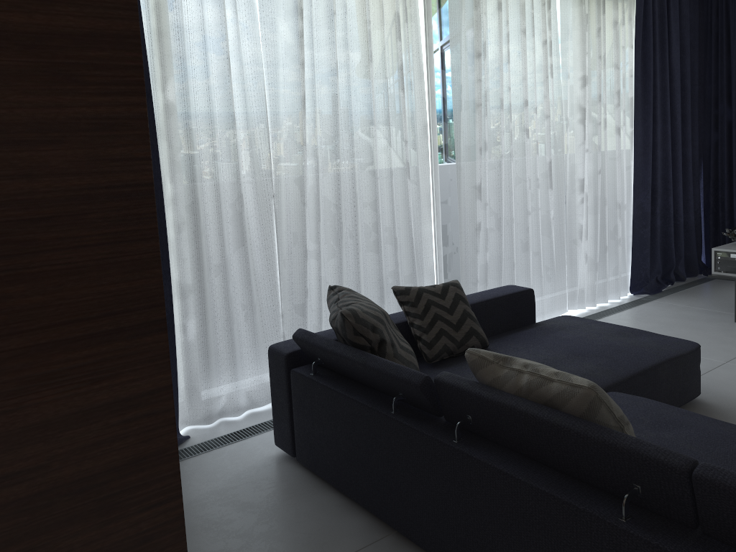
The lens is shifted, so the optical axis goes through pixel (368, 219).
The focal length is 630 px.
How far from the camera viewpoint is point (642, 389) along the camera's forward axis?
2810mm

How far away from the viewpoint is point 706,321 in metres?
4.50

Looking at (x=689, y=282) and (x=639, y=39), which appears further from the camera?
(x=689, y=282)

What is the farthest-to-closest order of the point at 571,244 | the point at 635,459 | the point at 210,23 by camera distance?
1. the point at 571,244
2. the point at 210,23
3. the point at 635,459

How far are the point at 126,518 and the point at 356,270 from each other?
8.06 ft

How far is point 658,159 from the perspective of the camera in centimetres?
542

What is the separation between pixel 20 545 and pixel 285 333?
2.28 meters

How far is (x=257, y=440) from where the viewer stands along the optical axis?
300cm

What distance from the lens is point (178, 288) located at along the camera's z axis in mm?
3103

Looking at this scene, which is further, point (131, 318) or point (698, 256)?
point (698, 256)

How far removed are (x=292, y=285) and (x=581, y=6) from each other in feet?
9.90

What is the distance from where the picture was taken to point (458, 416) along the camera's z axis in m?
1.99

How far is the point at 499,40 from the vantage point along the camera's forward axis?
418cm

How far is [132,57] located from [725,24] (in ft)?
19.2

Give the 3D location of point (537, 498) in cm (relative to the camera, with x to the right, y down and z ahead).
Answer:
(44, 72, 164)

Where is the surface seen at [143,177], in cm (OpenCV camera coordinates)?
(-45, -8, 126)

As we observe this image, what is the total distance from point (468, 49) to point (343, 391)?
254cm

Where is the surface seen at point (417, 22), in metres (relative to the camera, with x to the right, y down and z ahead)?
(0.30, -1.20, 3.86)

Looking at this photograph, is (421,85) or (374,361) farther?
(421,85)

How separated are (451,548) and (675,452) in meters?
0.82

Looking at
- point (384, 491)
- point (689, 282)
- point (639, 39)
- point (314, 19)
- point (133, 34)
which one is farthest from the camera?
point (689, 282)

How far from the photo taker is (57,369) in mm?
1184

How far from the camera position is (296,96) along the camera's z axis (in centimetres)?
336
